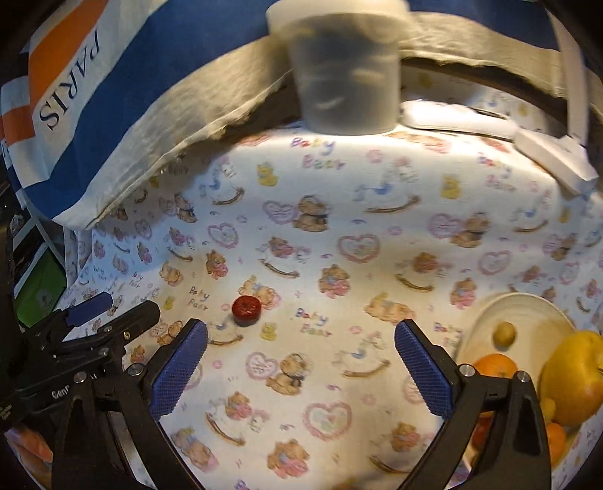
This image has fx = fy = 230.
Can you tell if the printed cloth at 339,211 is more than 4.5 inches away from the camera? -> Yes
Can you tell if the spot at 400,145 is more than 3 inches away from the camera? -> Yes
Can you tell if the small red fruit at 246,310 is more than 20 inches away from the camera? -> No
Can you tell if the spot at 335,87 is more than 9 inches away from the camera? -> No
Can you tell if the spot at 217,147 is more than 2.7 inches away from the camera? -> Yes
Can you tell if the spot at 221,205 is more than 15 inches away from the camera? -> No
